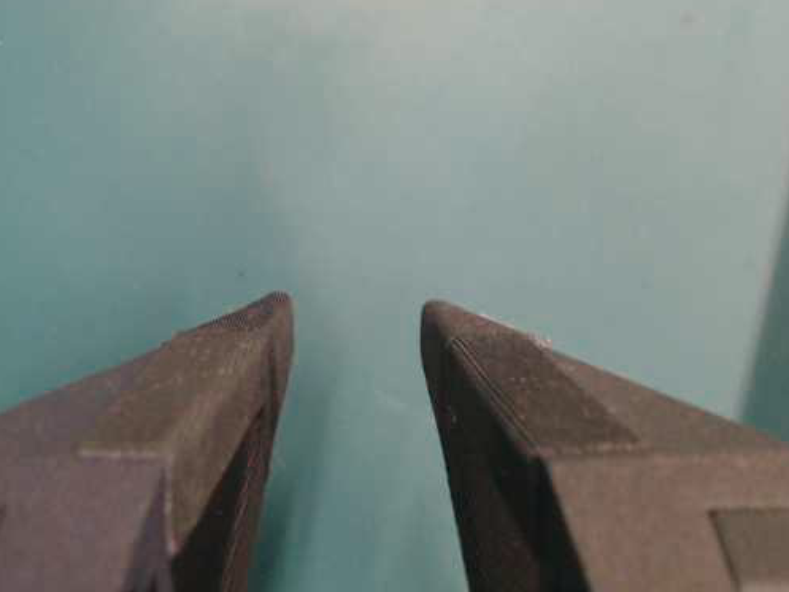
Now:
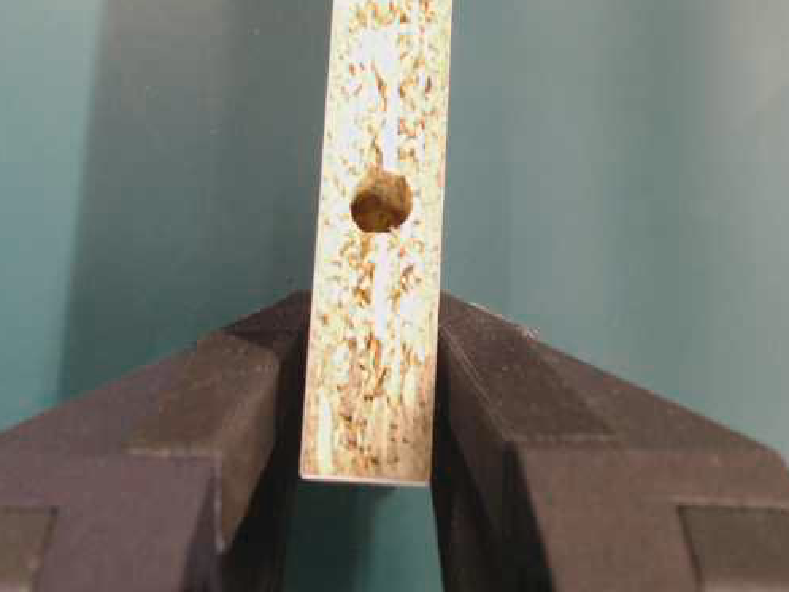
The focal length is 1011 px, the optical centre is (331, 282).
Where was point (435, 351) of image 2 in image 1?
moved
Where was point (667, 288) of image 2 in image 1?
out of view
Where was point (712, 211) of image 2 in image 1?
out of view
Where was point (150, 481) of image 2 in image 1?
on the gripper
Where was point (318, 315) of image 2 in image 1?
moved
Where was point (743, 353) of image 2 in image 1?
out of view
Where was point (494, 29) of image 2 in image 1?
out of view
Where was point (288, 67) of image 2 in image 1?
out of view
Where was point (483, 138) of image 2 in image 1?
out of view
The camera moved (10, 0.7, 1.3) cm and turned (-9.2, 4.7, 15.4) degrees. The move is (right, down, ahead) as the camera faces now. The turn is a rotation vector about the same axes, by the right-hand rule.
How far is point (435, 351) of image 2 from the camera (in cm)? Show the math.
Same point in image 1: it moved, so can't triangulate
Depth by eye ≈ 13.8 cm
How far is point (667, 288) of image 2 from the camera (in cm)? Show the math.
Same point in image 1: out of view, so can't triangulate
Depth by eye ≈ 17.0 cm
